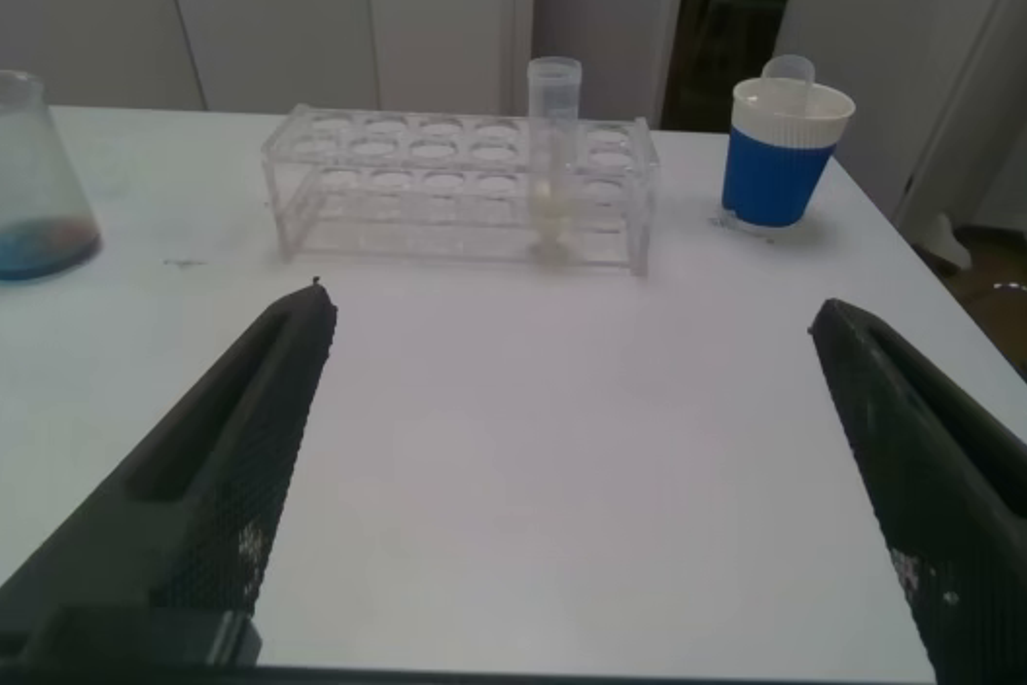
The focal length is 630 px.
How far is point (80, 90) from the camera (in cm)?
127.2
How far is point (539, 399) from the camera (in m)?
0.324
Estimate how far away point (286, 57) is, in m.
1.329
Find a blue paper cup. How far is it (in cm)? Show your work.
Position in the image: (790, 111)
Opposite edges: (779, 226), (795, 81)
Span in pixels = sqrt((795 - 779)**2 + (226 - 81)**2) = 146 px
True span ~ 9.7 cm
Distance = focal length * true span / span in pixels = 630 * 9.7 / 146 = 41.9 cm
